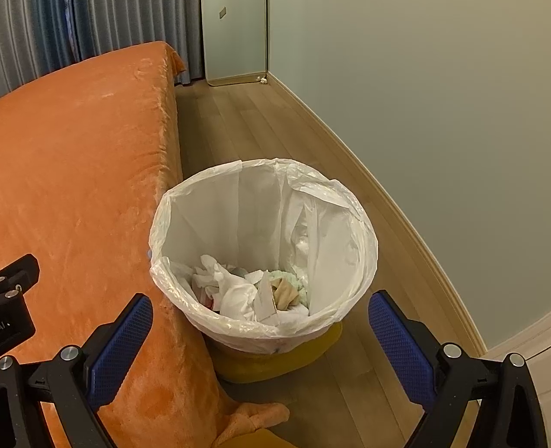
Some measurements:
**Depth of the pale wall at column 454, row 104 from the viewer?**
Close to 626 mm.

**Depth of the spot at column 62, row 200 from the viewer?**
Close to 344 mm.

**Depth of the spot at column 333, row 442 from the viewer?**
Close to 532 mm.

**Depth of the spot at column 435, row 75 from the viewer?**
Close to 651 mm.

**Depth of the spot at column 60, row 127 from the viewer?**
Close to 504 mm.

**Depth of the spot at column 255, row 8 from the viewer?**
Close to 1545 mm.

